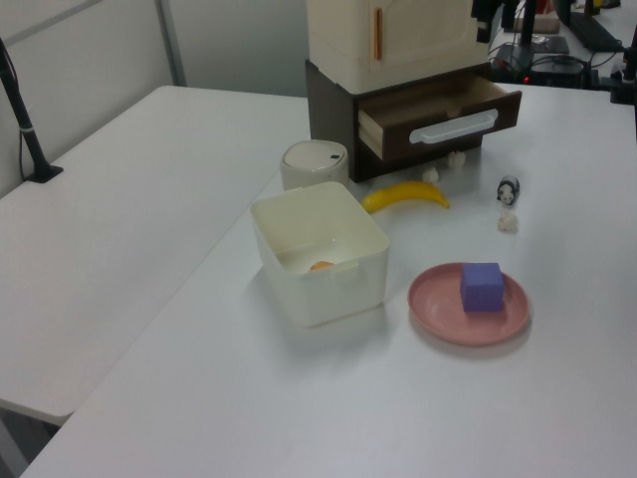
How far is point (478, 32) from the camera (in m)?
1.012
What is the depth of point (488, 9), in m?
0.972
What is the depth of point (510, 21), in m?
1.070
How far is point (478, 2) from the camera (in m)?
0.971
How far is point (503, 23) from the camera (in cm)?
108.0
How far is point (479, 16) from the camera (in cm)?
97.9
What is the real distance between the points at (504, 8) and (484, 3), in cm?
12.2
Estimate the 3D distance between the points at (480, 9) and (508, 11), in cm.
9.7
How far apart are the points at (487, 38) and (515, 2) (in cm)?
9.6
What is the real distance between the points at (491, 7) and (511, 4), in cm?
9.2
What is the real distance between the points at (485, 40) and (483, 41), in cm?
0.4
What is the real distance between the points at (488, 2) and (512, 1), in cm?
11.8
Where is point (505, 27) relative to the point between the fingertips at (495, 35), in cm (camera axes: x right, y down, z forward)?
2.5, -2.3, 2.7
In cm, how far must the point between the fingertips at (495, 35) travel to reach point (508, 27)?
4.4
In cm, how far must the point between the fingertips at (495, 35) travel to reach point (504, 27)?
4.4
